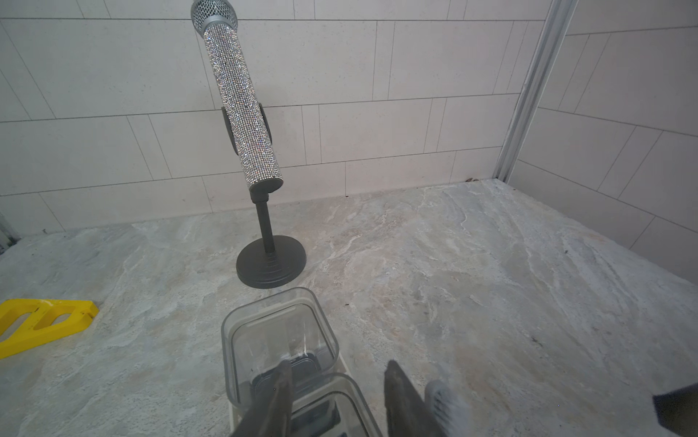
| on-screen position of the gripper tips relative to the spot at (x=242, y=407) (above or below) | above |
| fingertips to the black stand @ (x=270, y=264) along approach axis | 24.7 centimeters |
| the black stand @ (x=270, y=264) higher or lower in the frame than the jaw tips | higher |
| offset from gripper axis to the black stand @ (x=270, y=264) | left: 10.5 centimeters / down: 12.5 centimeters |
